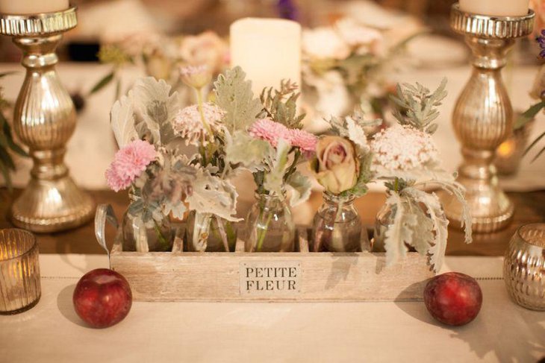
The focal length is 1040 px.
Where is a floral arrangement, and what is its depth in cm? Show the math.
Position in the image: (276, 164)
Endpoints: (118, 143), (461, 188)
Apparent size = sqrt((461 - 118)**2 + (188 - 143)**2) = 346 px
True size ~ 35.1 cm
Distance from the camera = focal length * true size / apparent size = 1040 * 35.1 / 346 = 105.5 cm
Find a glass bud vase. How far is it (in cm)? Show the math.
Position in the image: (269, 226)
Endpoints: (268, 194), (271, 251)
Apparent size = sqrt((271 - 268)**2 + (251 - 194)**2) = 57 px
True size ~ 6.0 cm
Distance from the camera = focal length * true size / apparent size = 1040 * 6.0 / 57 = 109.5 cm
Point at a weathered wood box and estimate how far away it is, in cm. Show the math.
Position in the image: (269, 275)
Endpoints: (113, 268), (433, 275)
Apparent size = sqrt((433 - 113)**2 + (275 - 268)**2) = 320 px
True size ~ 33.7 cm
Distance from the camera = focal length * true size / apparent size = 1040 * 33.7 / 320 = 109.5 cm
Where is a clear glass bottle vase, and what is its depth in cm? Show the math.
Position in the image: (337, 226)
Endpoints: (334, 251), (339, 197)
Apparent size = sqrt((339 - 334)**2 + (251 - 197)**2) = 54 px
True size ~ 5.8 cm
Distance from the camera = focal length * true size / apparent size = 1040 * 5.8 / 54 = 111.7 cm
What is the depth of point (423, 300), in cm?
109.7
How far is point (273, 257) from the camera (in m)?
1.072
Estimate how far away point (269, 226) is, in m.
1.089
